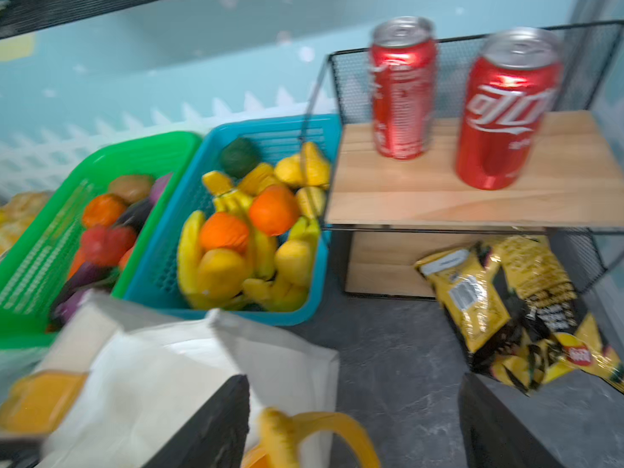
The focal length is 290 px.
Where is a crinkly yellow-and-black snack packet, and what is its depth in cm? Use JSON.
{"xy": [528, 332], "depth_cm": 35.0}
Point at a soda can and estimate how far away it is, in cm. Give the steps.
Position in the image: (514, 77)
Edges: (466, 94), (540, 118)
Size in pixels = √((540 − 466)² + (118 − 94)²) = 78 px
Actual size ≈ 5.7 cm
Distance from the camera = focal length × actual size / size in pixels = 290 × 5.7 / 78 = 21.2 cm
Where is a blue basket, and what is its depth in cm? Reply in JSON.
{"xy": [152, 290], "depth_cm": 38.7}
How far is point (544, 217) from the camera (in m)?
0.260
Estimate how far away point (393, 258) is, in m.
0.436
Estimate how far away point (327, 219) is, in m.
0.298
